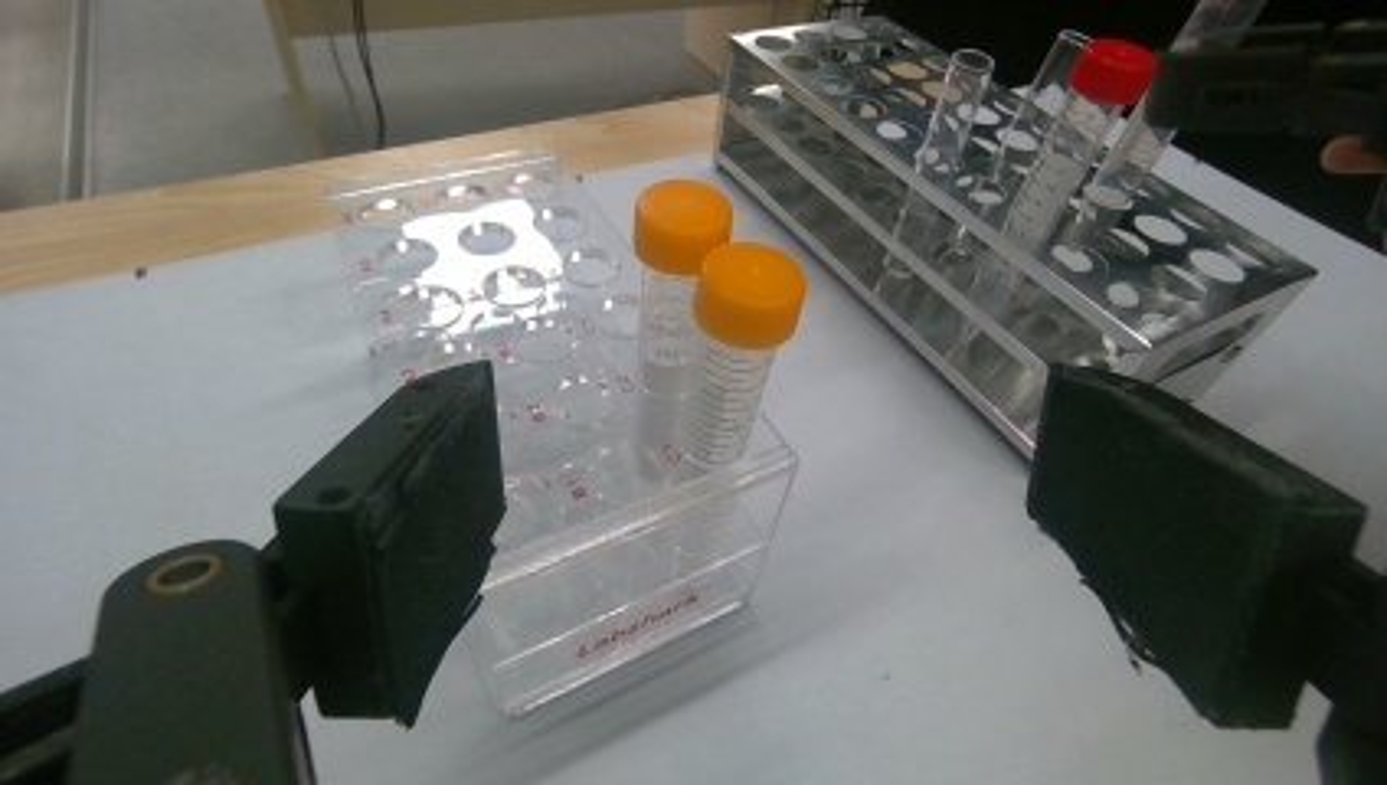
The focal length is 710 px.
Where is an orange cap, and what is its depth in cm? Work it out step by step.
Pixel: (682, 204)
Endpoints: (636, 227), (731, 227)
Size in the image = 731 - 636 = 95 px
Physical size ~ 2.0 cm
Distance from the camera = focal length * physical size / size in the image = 710 * 2.0 / 95 = 14.9 cm
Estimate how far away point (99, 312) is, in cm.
27.5
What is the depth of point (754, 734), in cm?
19.4
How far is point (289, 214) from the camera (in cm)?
36.5
